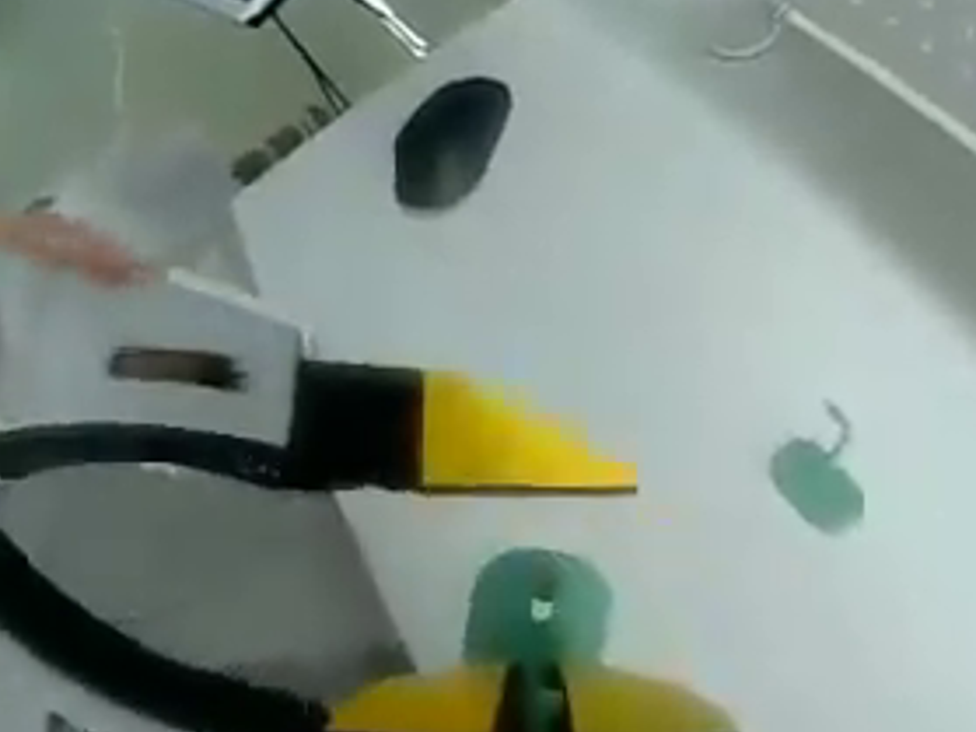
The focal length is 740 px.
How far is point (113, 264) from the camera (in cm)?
11.6
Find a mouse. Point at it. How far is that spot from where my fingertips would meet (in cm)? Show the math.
Where the fingertips would meet: at (587, 616), depth: about 12.8 cm
Mouse: at (449, 138), depth: about 44.9 cm
Forward = object depth - fingertip depth = 44.9 - 12.8 = 32.1 cm
Right of the fingertips: about -5.8 cm
Down from the fingertips: about -16.4 cm
Straight-line distance = sqrt(forward^2 + right^2 + down^2) = sqrt(32.1^2 + (-5.8)^2 + (-16.4)^2) = 36.5 cm
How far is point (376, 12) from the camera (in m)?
2.18
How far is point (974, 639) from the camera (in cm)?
23.5
